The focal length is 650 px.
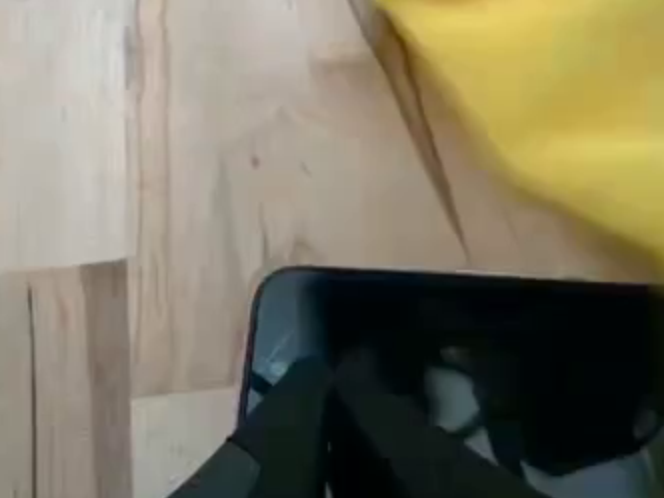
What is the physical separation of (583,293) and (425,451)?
3.12 inches

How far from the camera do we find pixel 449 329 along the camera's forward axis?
0.439 ft

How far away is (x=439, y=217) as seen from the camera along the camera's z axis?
15.2 centimetres

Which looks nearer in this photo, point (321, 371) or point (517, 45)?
point (321, 371)

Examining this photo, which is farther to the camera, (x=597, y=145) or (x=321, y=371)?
(x=597, y=145)

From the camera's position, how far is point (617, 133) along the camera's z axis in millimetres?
152

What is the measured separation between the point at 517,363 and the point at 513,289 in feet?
0.05

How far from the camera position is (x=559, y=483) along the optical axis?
12.1 cm

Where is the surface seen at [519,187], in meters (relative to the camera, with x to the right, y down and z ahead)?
(0.043, -0.014, 0.157)

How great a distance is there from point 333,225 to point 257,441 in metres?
0.08

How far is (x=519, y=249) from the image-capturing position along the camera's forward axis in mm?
148

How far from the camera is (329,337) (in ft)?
0.43

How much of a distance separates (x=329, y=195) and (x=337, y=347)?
0.133 ft

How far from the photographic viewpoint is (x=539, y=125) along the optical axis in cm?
15.8

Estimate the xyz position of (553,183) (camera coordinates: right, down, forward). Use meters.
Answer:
(0.049, -0.015, 0.153)

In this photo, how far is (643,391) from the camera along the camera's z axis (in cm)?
12.9

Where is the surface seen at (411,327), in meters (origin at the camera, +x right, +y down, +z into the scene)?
(0.016, 0.016, 0.133)

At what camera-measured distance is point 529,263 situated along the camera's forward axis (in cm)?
14.6

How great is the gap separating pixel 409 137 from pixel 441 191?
0.058 ft
